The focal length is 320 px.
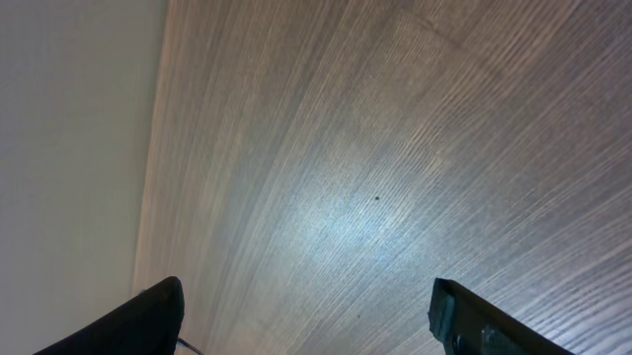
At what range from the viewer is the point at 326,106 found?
0.313 meters

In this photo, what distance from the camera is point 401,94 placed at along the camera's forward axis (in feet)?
0.882

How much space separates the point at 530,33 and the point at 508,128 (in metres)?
0.064

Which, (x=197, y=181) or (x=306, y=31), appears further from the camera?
(x=197, y=181)

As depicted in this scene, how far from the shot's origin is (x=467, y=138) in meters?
0.249

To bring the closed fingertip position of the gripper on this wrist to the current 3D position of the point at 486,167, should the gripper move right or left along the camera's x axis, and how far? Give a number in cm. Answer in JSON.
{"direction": "right", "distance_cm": 13.5}

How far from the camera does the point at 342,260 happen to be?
0.357 meters

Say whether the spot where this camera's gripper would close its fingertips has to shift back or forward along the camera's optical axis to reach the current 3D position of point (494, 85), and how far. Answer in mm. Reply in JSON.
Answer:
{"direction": "forward", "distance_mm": 135}

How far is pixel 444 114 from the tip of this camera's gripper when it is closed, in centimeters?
20.9

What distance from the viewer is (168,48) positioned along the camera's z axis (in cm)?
42.3

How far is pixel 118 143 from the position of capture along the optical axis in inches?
18.88

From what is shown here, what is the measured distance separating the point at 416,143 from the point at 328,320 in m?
0.252

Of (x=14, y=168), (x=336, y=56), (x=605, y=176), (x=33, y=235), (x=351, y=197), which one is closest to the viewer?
(x=605, y=176)

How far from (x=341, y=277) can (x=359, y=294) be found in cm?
2.7

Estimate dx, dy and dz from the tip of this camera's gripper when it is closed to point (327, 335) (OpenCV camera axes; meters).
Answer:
(0.019, 0.168, 0.312)

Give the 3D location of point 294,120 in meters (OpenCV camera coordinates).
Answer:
(-0.019, -0.059, 0.340)

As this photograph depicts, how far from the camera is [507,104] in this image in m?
0.228

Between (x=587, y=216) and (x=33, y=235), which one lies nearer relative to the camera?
(x=587, y=216)

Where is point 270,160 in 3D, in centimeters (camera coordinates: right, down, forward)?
(-5.0, -1.9, 37.6)

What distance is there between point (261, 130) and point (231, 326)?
357 mm

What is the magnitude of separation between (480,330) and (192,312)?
0.634 metres

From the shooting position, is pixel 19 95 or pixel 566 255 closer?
pixel 566 255

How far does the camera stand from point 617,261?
0.218 m

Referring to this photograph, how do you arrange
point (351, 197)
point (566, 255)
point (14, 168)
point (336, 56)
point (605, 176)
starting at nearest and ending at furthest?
point (605, 176) < point (566, 255) < point (336, 56) < point (351, 197) < point (14, 168)

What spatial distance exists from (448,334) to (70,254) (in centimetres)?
65.2

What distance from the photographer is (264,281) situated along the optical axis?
1.472 ft

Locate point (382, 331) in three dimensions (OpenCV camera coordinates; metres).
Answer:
(0.077, 0.172, 0.353)
